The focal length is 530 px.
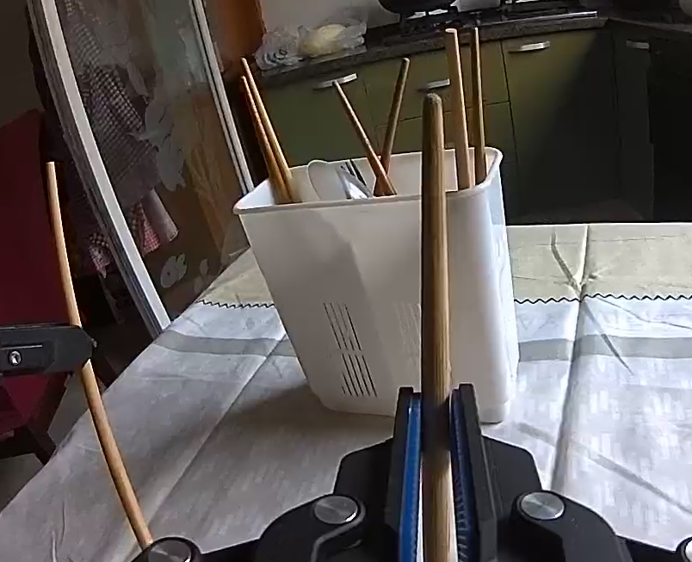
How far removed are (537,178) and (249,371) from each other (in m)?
1.643

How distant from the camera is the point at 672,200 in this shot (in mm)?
1375

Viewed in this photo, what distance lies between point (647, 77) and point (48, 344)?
5.365ft

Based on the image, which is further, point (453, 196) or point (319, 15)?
point (319, 15)

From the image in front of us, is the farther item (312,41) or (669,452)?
(312,41)

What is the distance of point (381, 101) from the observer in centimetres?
171.7

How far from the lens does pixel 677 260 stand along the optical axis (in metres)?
0.397

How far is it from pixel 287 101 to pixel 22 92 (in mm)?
1589

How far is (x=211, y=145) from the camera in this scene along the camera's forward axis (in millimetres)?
1486

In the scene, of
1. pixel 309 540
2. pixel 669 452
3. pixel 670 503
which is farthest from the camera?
pixel 669 452

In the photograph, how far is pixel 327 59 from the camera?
65.77 inches

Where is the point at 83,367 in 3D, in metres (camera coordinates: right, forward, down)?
(-0.119, 0.216, 0.038)

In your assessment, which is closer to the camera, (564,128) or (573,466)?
(573,466)

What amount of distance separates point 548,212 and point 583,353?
1678 mm

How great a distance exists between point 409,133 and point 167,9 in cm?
91.4

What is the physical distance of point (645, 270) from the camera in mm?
399

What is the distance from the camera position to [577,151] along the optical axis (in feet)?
5.708

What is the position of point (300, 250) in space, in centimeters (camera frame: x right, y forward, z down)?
(-2.5, 28.8, -1.7)

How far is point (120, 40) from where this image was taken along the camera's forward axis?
1004 millimetres

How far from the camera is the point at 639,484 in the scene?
23.9 cm

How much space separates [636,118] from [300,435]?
5.341ft

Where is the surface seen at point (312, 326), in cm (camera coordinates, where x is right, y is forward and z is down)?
(-2.1, 32.2, 2.8)

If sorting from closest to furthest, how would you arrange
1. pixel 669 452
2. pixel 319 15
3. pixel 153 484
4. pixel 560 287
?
1. pixel 669 452
2. pixel 153 484
3. pixel 560 287
4. pixel 319 15
